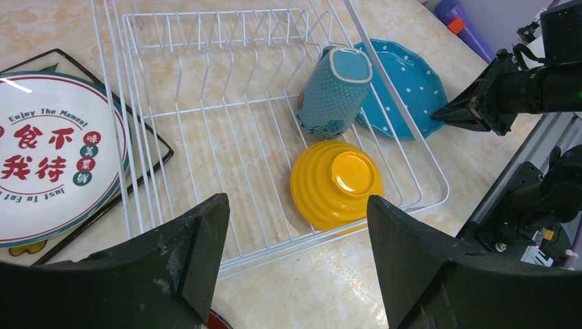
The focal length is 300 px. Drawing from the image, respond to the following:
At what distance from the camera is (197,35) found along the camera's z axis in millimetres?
458

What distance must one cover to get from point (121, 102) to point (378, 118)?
354 mm

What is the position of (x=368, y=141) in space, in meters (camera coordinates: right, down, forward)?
(0.112, -0.035, 0.455)

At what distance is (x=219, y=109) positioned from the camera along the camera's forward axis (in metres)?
0.41

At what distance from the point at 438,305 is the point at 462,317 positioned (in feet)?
0.03

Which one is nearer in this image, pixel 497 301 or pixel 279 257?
pixel 497 301

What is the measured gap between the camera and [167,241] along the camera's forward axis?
0.09 m

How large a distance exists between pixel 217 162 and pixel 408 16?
499 millimetres

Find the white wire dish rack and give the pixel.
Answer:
(205, 13)

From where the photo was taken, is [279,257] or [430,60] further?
[430,60]

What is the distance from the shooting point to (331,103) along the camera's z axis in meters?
0.33

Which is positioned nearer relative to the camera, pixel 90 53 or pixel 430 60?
pixel 90 53

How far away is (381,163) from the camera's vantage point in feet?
1.46

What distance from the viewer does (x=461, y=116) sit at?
43.7 centimetres

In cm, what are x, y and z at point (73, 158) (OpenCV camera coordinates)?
(-24.9, -0.7, 32.7)

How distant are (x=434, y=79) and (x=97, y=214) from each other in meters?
0.55

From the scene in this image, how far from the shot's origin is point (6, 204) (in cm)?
29.5

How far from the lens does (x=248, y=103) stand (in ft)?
1.41
